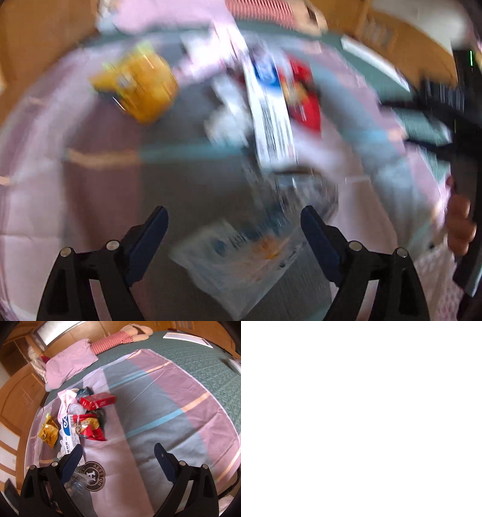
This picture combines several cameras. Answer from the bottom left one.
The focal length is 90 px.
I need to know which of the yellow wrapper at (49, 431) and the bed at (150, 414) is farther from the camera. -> yellow wrapper
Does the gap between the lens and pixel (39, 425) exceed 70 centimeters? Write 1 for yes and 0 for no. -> 0
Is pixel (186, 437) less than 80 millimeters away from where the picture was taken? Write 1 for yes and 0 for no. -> 0
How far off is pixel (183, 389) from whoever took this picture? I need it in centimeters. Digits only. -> 21.5
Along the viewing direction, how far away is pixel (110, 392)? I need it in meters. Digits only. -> 0.320
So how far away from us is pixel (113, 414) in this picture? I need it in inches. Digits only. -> 10.3
